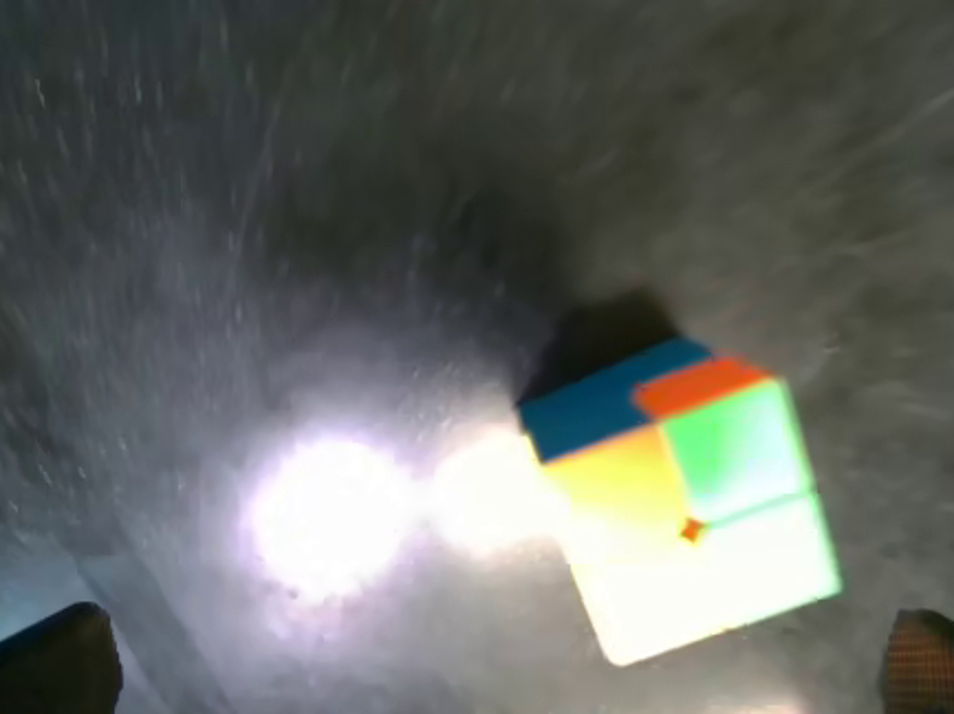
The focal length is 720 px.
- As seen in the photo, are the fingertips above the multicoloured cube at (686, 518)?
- no
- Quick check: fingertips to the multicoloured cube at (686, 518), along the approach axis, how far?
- 0.049 m
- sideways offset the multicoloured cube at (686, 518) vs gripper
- right: 0.046 m
